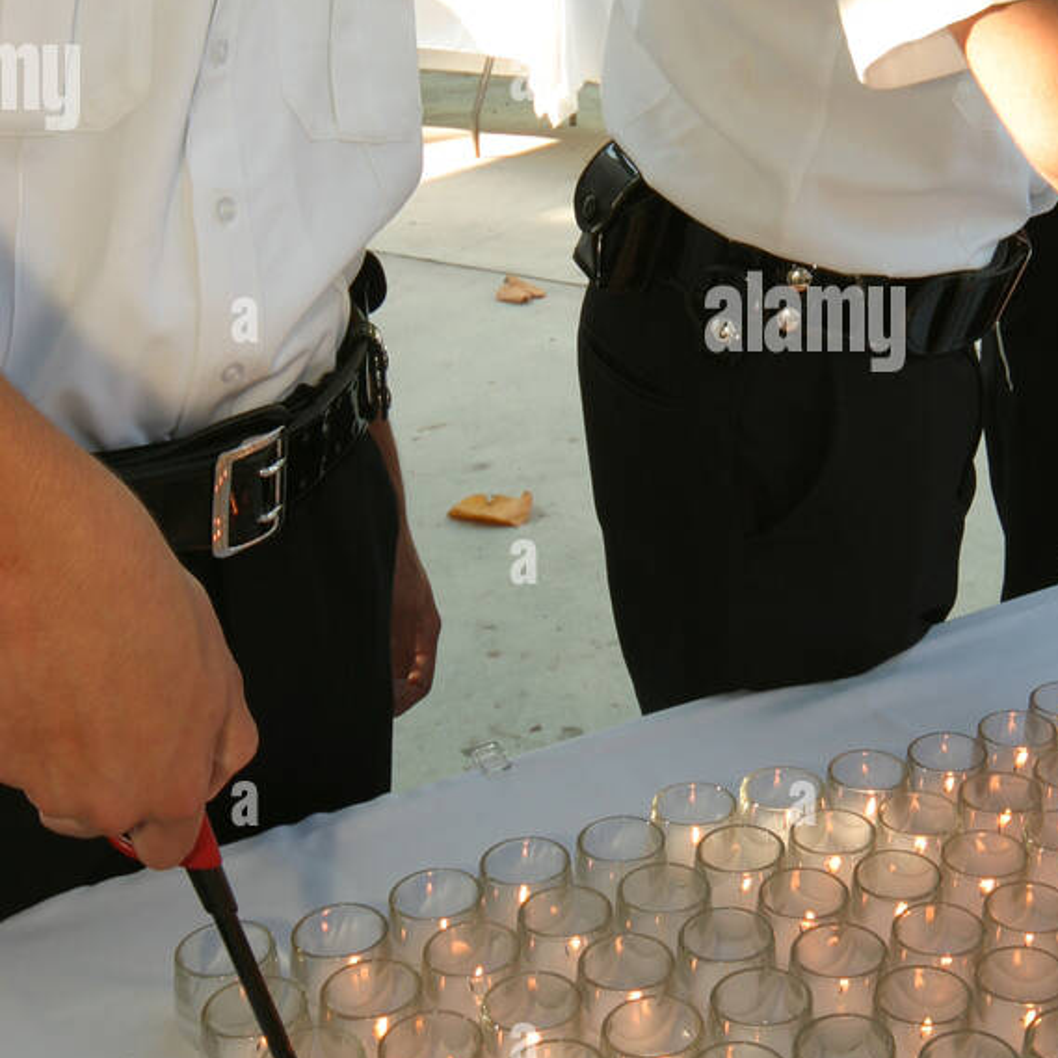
Is point x=71, y=225 in front of the black leather belt located at x=707, y=261, as seen from the camera?
Yes

Less than 200 centimetres between the lens and point x=205, y=320?
Yes

So is point x=333, y=562 further from the camera than 100 centimetres, would you say?
Yes

